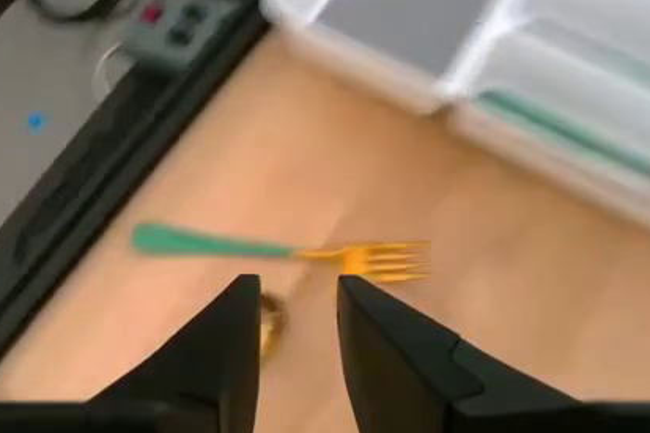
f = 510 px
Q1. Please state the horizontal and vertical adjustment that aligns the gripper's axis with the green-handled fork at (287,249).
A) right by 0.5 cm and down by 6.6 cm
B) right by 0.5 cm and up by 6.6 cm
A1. A)

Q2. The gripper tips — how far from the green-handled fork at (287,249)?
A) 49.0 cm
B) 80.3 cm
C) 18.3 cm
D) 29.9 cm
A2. C)

